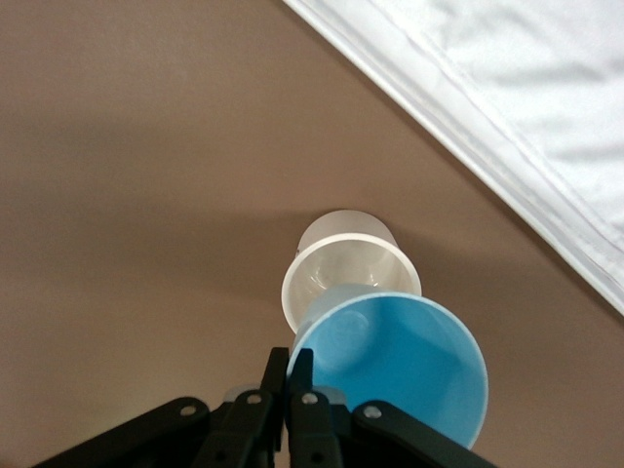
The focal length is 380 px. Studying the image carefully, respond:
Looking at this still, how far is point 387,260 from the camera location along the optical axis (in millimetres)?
325

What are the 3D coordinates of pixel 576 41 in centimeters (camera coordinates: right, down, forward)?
(19.2, -14.5, 27.6)

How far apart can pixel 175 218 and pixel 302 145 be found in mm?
130

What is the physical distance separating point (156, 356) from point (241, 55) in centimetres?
29.5

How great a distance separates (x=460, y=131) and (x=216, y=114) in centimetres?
19.5

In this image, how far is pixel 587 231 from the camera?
0.32 m

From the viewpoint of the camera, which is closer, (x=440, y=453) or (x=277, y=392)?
(x=440, y=453)

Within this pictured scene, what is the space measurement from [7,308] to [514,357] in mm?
498

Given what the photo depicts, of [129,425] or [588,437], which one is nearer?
[129,425]

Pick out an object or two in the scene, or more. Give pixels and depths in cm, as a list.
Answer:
- white mug (344,266): 33.2 cm
- blue cup (401,362): 20.0 cm

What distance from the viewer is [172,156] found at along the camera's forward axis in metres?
0.32

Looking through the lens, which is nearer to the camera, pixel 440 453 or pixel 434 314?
pixel 440 453

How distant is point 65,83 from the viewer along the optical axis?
303mm

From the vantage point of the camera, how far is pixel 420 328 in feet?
0.63

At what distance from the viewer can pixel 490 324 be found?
13.84 inches

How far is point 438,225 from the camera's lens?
1.066 feet

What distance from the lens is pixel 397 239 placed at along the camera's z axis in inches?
13.02

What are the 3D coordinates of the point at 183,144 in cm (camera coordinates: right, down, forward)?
(-10.9, -7.8, 31.4)
